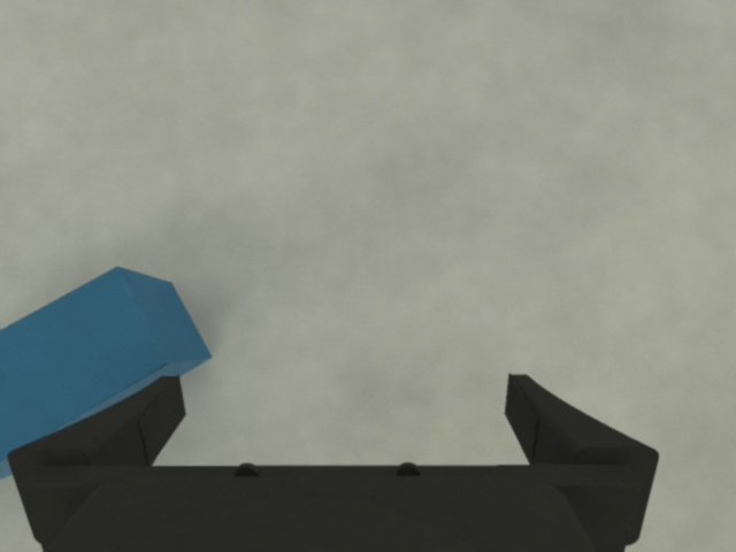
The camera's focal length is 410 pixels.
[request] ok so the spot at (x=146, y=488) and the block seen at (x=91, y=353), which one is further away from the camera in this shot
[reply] the block seen at (x=91, y=353)
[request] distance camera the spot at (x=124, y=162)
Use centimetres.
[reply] 20 cm
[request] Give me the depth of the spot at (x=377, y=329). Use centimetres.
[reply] 19 cm
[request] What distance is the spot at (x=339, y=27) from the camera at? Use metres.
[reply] 0.21 m
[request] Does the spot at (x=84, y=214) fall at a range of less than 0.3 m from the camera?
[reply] yep
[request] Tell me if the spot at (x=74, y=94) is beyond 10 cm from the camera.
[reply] yep
